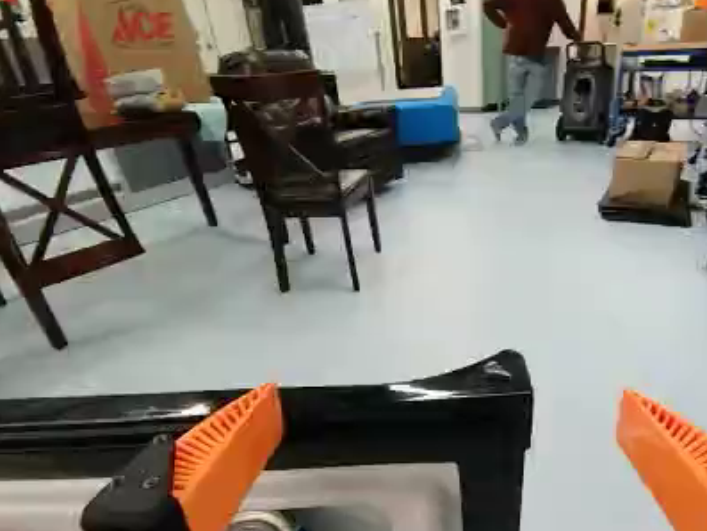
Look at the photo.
Operator: what is distance of pixel (x=570, y=168) to the camera
A. 1.71 meters B. 3.45 meters
Robot: B.
Operator: Estimate how far from the lens pixel (x=218, y=278) is.
A. 2.37 meters B. 3.87 meters C. 10.27 meters D. 6.30 meters
Robot: A.
Operator: Is pixel (x=517, y=253) nearer than 1 meter to the camera or not?
A. No B. Yes
Robot: A.
